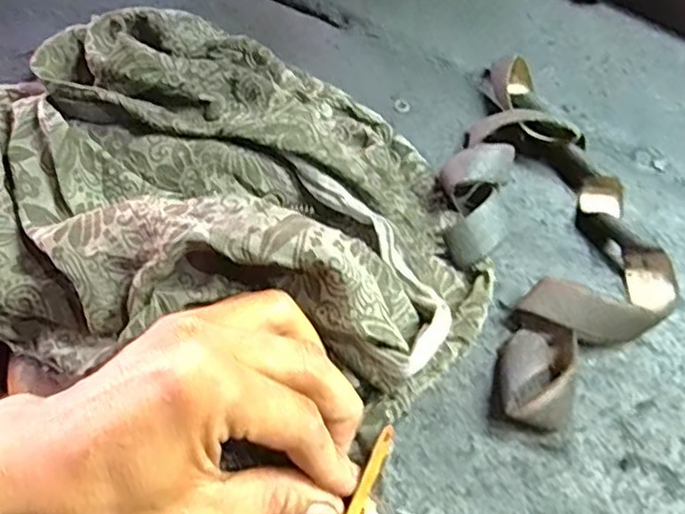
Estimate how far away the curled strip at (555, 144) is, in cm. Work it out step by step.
Edges: (481, 81), (571, 411)
True size: about 18.8 cm
Size in the image = sqrt((571 - 481)^2 + (411 - 81)^2) = 342 px
Focal length: about 640 px
Depth = focal length * true size / size in the image = 640 * 18.8 / 342 = 35.2 cm
